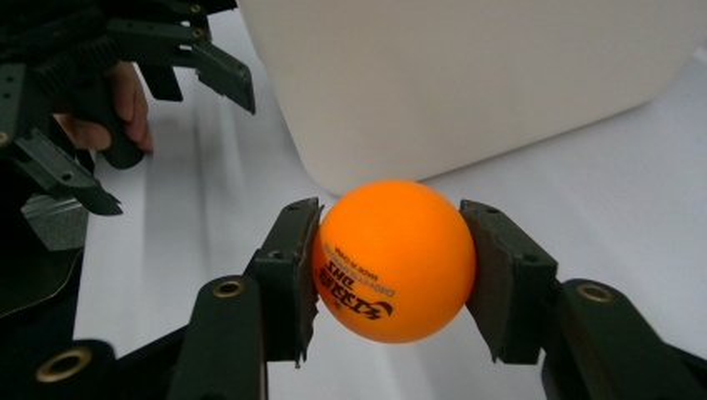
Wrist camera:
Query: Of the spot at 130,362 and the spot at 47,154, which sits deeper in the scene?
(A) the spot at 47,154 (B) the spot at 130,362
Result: (A) the spot at 47,154
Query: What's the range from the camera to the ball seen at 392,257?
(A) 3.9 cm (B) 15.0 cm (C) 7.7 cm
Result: (C) 7.7 cm
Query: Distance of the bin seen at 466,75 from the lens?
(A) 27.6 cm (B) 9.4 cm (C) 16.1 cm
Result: (C) 16.1 cm
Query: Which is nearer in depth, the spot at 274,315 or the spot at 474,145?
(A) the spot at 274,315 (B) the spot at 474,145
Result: (A) the spot at 274,315
